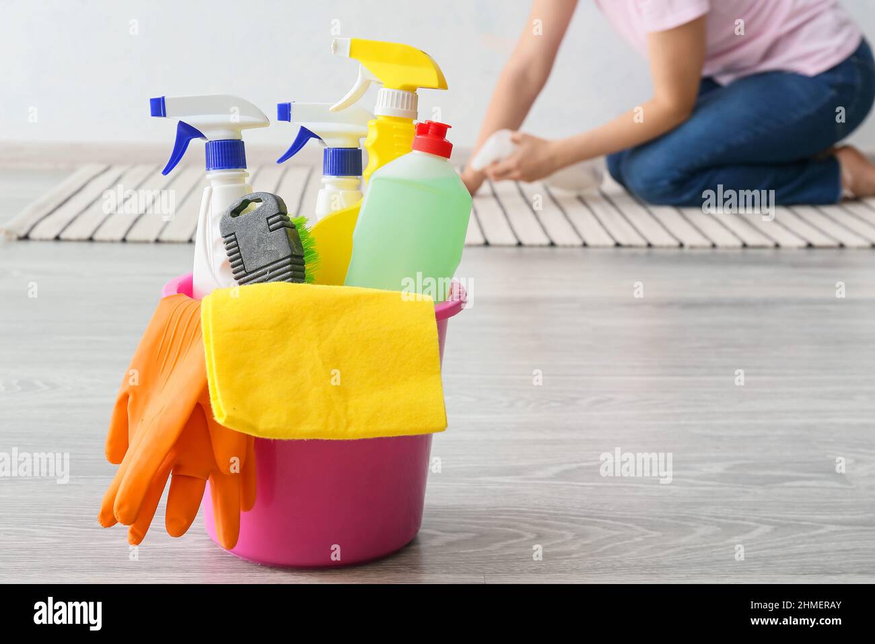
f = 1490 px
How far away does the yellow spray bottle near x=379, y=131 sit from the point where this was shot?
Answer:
Roughly 4.7 ft from the viewpoint.
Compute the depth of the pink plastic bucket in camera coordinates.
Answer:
I'd say 4.5 ft.
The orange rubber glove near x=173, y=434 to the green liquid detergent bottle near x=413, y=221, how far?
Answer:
Roughly 1.0 ft in a straight line.
